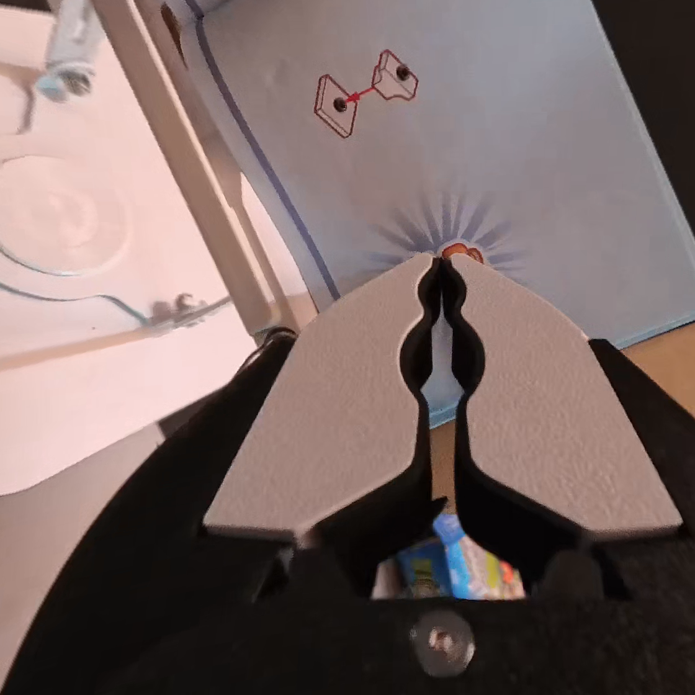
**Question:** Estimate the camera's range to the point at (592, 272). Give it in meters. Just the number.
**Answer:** 0.122

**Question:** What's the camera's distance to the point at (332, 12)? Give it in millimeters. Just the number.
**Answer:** 121

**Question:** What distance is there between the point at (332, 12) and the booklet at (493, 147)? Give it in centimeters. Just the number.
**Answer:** 5.3

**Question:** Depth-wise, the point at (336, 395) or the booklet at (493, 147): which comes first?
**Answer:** point at (336, 395)

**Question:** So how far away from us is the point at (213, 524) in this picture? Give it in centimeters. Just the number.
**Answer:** 7.2

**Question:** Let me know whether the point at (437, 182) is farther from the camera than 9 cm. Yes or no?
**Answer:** yes

